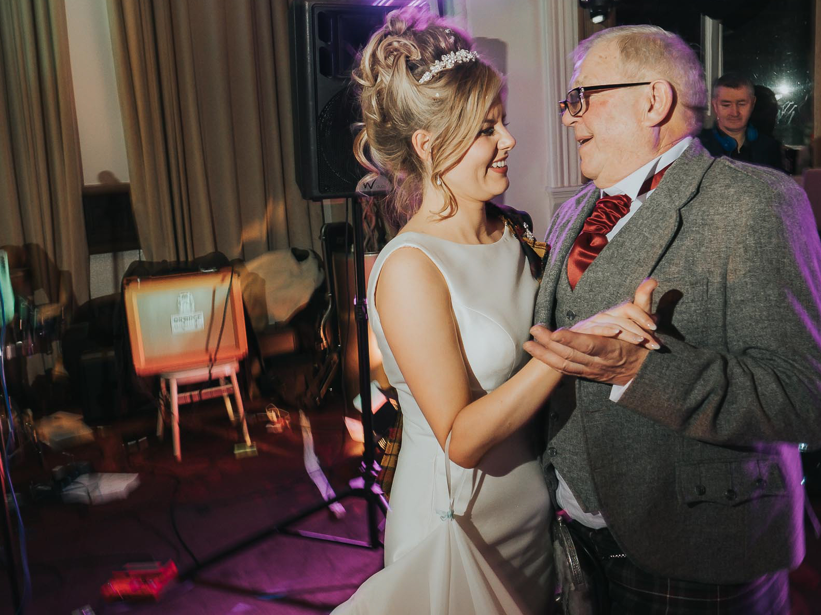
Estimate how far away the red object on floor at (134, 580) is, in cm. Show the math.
Edges: (103, 584), (174, 580)
Real size ≈ 27.4 cm
Apparent size = √((174 − 103)² + (584 − 580)²) = 71 px
Focal length ≈ 760 px
Distance = focal length × real size / apparent size = 760 × 27.4 / 71 = 293.3 cm
